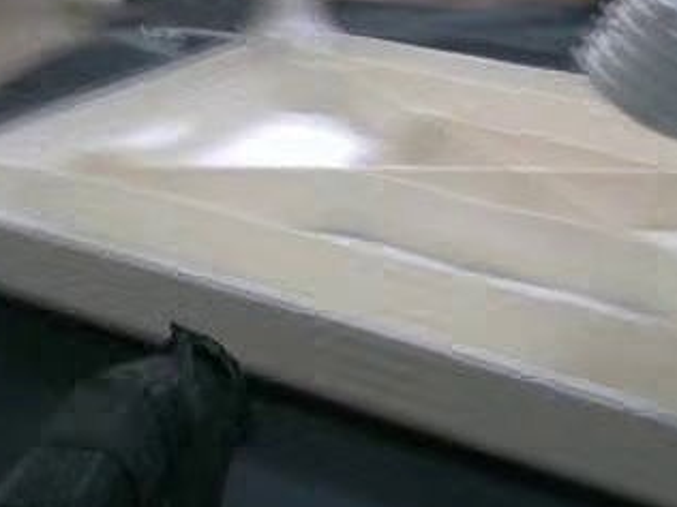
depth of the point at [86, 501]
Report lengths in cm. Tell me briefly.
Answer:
It's roughly 6.8 centimeters from the lens.
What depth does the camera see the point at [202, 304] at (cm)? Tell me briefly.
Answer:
Depth: 28.6 centimeters.
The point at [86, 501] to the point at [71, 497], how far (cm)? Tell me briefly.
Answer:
Best guess: 0.1 centimeters.
